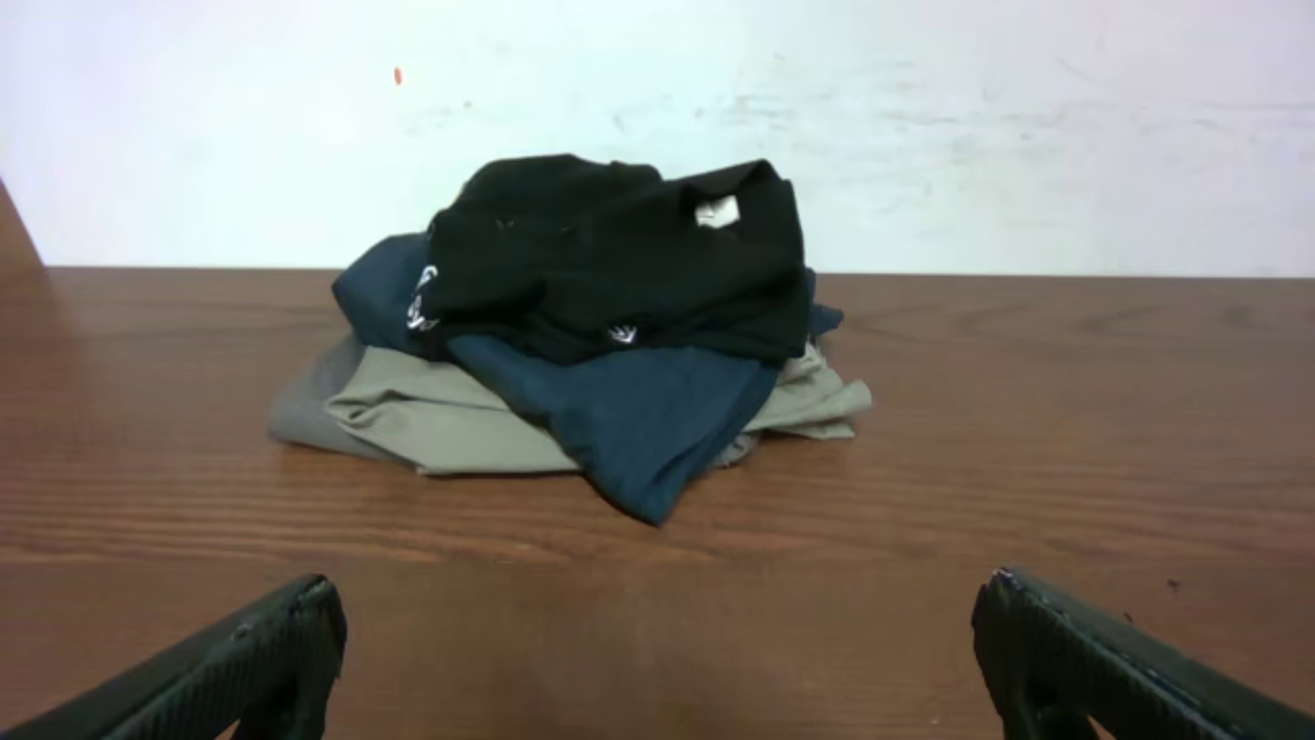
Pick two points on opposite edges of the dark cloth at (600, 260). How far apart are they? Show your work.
True size ≈ 20.5 cm
Endpoints: (430, 260), (802, 260)
Size in the image = 802 - 430 = 372 px
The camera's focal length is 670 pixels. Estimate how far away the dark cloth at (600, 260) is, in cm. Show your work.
Depth = focal length * true size / size in the image = 670 * 20.5 / 372 = 36.9 cm
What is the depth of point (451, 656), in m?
0.274
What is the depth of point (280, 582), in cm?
30.3
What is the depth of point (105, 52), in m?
0.515
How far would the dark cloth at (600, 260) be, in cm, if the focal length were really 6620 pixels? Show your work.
Depth = focal length * true size / size in the image = 6620 * 20.5 / 372 = 364.8 cm
